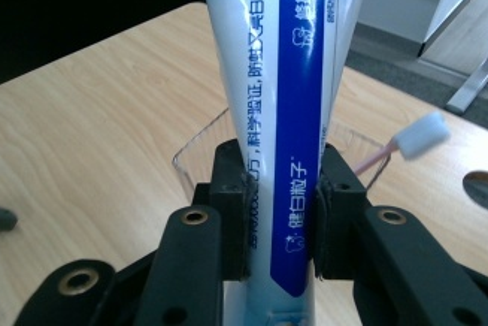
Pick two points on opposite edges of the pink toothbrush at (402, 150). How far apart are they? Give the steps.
Physical size ~ 1.6 cm
Endpoints: (394, 136), (408, 161)
Apparent size = sqrt((408 - 394)**2 + (161 - 136)**2) = 29 px
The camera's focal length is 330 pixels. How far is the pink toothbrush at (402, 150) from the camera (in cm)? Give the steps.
Distance from the camera = focal length * physical size / apparent size = 330 * 1.6 / 29 = 18.2 cm
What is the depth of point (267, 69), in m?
0.076
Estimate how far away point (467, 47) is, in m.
1.529
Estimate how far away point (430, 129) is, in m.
0.170
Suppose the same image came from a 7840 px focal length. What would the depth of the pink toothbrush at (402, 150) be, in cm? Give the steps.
Distance from the camera = focal length * physical size / apparent size = 7840 * 1.6 / 29 = 432.6 cm
